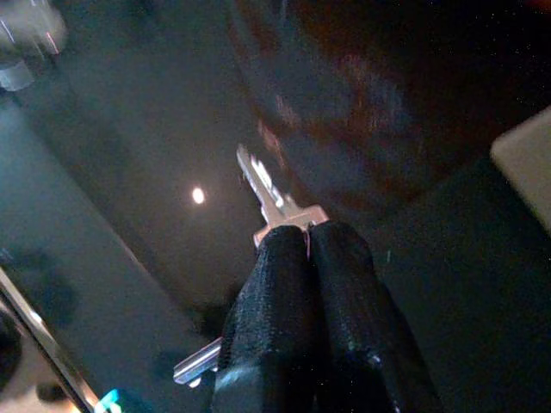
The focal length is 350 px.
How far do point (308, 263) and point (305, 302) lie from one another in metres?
0.015

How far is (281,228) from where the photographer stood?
0.295 feet

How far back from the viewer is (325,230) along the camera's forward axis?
0.087 metres

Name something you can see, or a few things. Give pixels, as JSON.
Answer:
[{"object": "silver key", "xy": [271, 202]}]

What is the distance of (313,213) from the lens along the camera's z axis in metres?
0.122

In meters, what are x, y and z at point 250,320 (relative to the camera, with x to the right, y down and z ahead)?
(-0.004, 0.021, 0.061)

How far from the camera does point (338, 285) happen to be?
6.8cm

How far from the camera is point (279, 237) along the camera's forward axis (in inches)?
3.26

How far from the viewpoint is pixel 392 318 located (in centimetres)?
6.1

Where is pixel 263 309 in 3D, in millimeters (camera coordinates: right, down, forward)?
(-2, 19, 61)

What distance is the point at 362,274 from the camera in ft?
0.230

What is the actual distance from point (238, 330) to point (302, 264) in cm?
2.1

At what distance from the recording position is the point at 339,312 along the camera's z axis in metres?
0.062
